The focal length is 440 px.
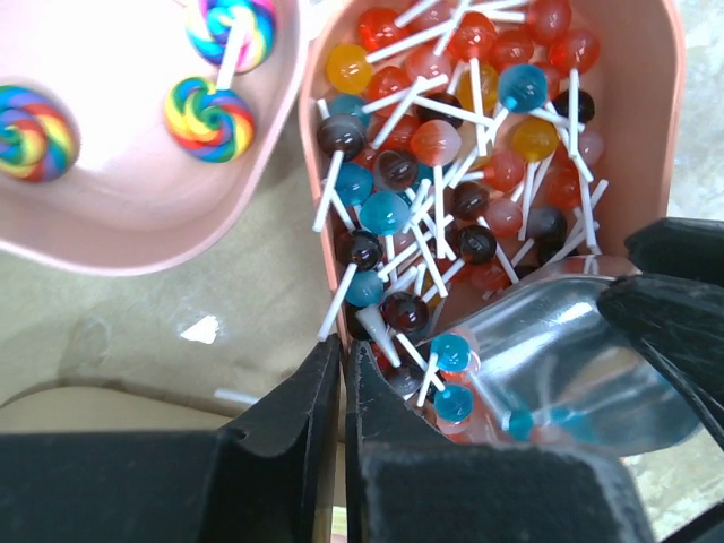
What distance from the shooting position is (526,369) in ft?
0.45

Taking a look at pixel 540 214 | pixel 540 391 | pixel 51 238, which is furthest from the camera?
pixel 540 214

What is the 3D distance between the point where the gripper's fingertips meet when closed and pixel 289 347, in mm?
39

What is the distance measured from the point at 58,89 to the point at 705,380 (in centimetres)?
18.4

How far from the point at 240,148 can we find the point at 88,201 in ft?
0.17

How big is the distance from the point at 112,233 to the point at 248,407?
81mm

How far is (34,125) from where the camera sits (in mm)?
124

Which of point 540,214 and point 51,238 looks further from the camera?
point 540,214

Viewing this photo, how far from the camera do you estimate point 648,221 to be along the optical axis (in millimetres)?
140

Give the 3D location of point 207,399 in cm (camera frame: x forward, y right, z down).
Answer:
(17.8, -6.6, 5.1)

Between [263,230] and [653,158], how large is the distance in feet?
0.43

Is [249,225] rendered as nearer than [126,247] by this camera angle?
No

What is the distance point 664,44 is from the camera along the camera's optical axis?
120 millimetres

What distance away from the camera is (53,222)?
125 millimetres

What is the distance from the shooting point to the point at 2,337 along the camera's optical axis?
0.499 ft

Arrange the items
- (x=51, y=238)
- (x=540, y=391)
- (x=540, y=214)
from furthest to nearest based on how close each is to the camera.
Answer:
(x=540, y=214)
(x=540, y=391)
(x=51, y=238)

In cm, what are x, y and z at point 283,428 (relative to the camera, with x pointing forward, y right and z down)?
(7.7, -1.5, 2.7)

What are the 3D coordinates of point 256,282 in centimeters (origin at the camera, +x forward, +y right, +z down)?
(16.6, -4.2, 0.3)

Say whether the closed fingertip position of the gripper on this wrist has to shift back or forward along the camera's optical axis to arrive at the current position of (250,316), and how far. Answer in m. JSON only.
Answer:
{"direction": "forward", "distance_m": 0.021}

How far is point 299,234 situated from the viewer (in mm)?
163

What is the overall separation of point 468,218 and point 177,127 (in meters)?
0.10

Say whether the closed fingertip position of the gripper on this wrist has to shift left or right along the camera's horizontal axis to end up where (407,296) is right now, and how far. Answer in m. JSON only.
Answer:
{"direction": "right", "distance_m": 0.021}

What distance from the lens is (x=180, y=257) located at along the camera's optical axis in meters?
0.12

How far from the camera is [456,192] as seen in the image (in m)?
0.15

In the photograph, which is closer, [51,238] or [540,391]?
[51,238]

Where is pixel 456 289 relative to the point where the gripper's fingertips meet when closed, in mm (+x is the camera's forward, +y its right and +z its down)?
(16, 40, -19)

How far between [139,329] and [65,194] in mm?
54
